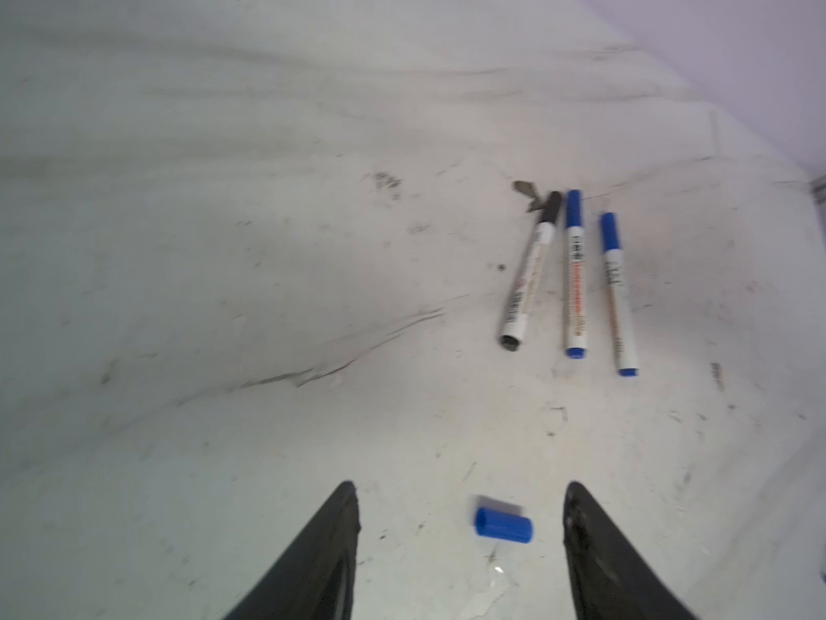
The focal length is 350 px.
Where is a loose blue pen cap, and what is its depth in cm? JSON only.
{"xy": [503, 525], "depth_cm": 20.2}
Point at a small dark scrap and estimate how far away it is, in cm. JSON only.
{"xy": [528, 190], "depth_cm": 29.5}
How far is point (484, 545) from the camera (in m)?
0.206
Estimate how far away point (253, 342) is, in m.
0.181
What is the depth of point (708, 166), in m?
0.448
